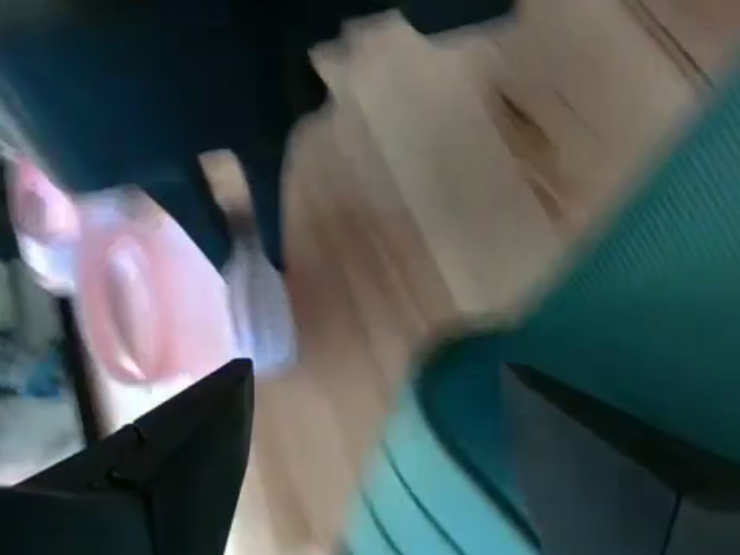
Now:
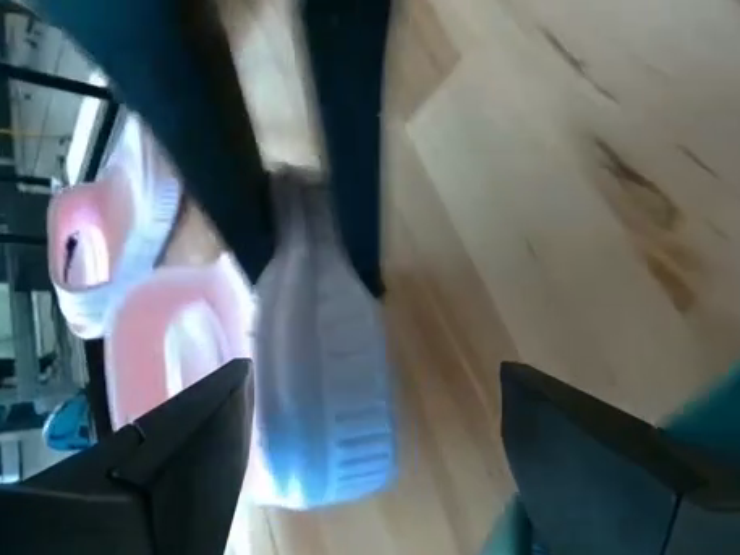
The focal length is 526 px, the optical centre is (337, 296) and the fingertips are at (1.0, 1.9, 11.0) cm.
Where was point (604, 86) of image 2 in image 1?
[498, 39]
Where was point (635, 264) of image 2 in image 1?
[521, 187]
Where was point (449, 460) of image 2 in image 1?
[370, 328]
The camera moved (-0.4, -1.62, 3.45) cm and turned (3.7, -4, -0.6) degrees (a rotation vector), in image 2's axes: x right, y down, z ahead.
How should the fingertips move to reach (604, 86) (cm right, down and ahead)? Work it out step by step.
Same point in image 1: (498, 39)
Lens distortion: small
Without the rotation = (498, 39) rotated by (-3.7, 4, 0.6) degrees = (536, 76)
Disparity in x = 536 − 604 = -68 px
Pixels from centre = 536 − 337 = 199 px
Depth = (focal length × move right − pixels from centre × move ahead) ÷ disparity = (526 × (-0.4) − 199 × 3.45) ÷ (-68) = (-210.4 − 686.55) ÷ (-68) = -896.95 ÷ (-68) = 13.2 cm
Right of the camera = (x − centre x) × depth ÷ focal length = (604 − 337) × 13.2 ÷ 526 = 6.7 cm
Down from the camera = (y − centre y) × depth ÷ focal length = (86 − 296) × 13.2 ÷ 526 = -5.3 cm
From the fingertips = (right, down, depth) − fingertips = (6.7, -5.3, 13.2) − (1.0, 1.9, 11.0) = (5.7, -7.2, 2.2) cm
Would the fingertips close on that exact spot? no
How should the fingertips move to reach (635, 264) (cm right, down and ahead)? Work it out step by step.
Same point in image 1: (521, 187)
Lens distortion: small
Without the rotation = (521, 187) rotated by (-3.7, 4, 0.6) degrees = (562, 222)
Disparity in x = 562 − 635 = -73 px
Pixels from centre = 562 − 337 = 225 px
Depth = (focal length × move right − pixels from centre × move ahead) ÷ disparity = (526 × (-0.4) − 225 × 3.45) ÷ (-73) = (-210.4 − 776.25) ÷ (-73) = -986.65 ÷ (-73) = 13.5 cm
Right of the camera = (x − centre x) × depth ÷ focal length = (635 − 337) × 13.5 ÷ 526 = 7.6 cm
Down from the camera = (y − centre y) × depth ÷ focal length = (264 − 296) × 13.5 ÷ 526 = -0.8 cm
From the fingertips = (right, down, depth) − fingertips = (7.6, -0.8, 13.5) − (1.0, 1.9, 11.0) = (6.6, -2.7, 2.5) cm
Would the fingertips close on that exact spot? no
